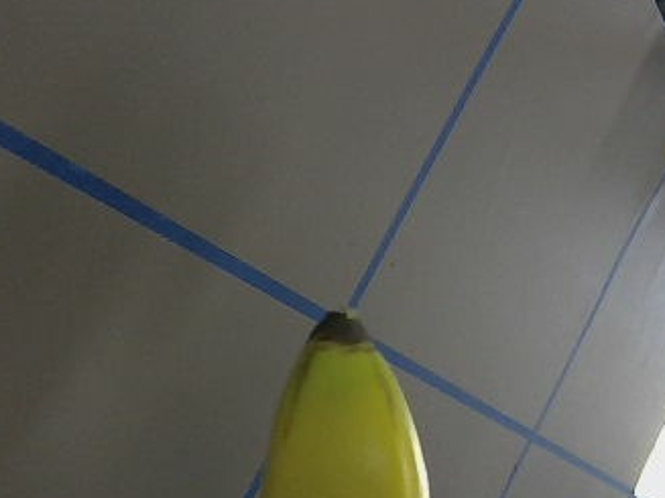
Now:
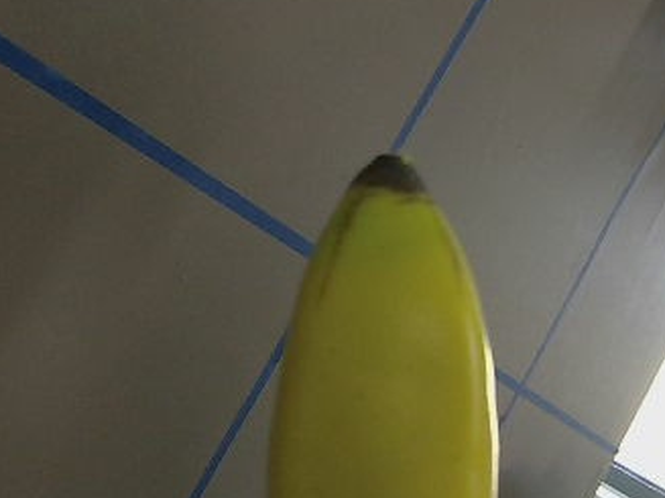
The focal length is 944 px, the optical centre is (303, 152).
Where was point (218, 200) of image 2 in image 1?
[234, 274]
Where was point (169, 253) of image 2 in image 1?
[189, 327]
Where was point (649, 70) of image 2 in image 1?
[648, 121]
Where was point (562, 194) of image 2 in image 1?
[567, 245]
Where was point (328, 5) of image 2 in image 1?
[334, 85]
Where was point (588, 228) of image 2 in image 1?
[594, 277]
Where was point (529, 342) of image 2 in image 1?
[540, 390]
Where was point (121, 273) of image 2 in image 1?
[143, 349]
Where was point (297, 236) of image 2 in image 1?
[310, 303]
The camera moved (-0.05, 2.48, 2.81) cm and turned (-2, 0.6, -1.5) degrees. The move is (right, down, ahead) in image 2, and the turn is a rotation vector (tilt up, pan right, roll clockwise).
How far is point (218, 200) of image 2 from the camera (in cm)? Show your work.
In image 1: (234, 274)
Lens distortion: small
Without the rotation = (234, 274) rotated by (2, -0.6, 1.5) degrees = (222, 239)
Parallax in y = 239 - 200 = 39 px
Pixels from centre = 239 - 152 = 87 px
Depth = (focal length * move down - pixels from centre * move ahead) / parallax = (944 * 2.48 - 87 * 2.81) / 39 = (2341.12 - 244.47) / 39 = 2096.65 / 39 = 53.8 cm
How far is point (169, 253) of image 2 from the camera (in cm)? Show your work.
In image 1: (189, 327)
Lens distortion: small
Without the rotation = (189, 327) rotated by (2, -0.6, 1.5) degrees = (176, 290)
Parallax in y = 290 - 253 = 37 px
Pixels from centre = 290 - 152 = 138 px
Depth = (focal length * move down - pixels from centre * move ahead) / parallax = (944 * 2.48 - 138 * 2.81) / 37 = (2341.12 - 387.78) / 37 = 1953.34 / 37 = 52.8 cm
